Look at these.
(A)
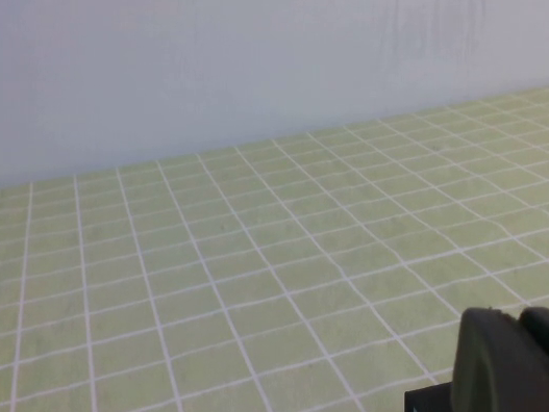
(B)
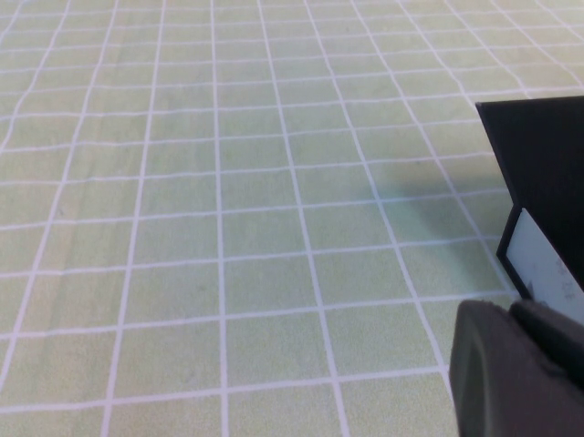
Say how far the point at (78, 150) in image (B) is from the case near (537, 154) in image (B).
30.0 centimeters.
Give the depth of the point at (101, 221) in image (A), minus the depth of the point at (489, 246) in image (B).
33.4 centimeters.
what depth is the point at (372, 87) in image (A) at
83.7 centimeters.
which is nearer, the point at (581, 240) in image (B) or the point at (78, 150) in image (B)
The point at (581, 240) in image (B).
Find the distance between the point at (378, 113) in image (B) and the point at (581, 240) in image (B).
20.2 centimeters.
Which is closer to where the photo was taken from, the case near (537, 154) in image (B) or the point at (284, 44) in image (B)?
The case near (537, 154) in image (B).
